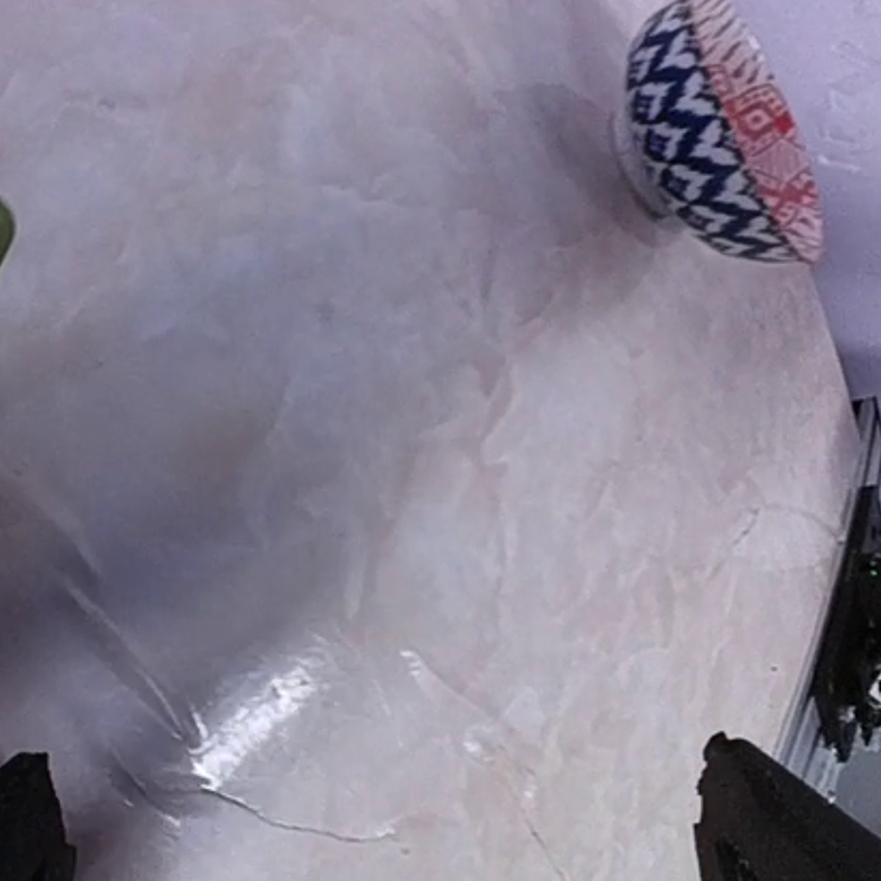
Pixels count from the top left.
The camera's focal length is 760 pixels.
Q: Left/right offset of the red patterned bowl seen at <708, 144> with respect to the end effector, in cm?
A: 11 cm to the right.
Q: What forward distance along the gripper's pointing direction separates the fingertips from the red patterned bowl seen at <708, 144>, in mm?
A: The red patterned bowl seen at <708, 144> is 168 mm ahead.
